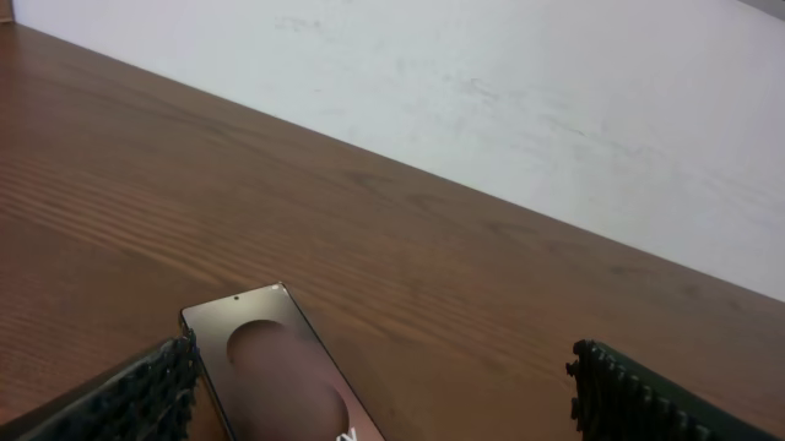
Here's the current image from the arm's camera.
> Relative to my gripper, is the phone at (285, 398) on the left or the right?
To line up with the phone, the gripper must shift left.
> how far ahead of the gripper tips is the phone along its axis
Answer in cm.
The axial distance from the jaws to the phone is 10.0 centimetres.
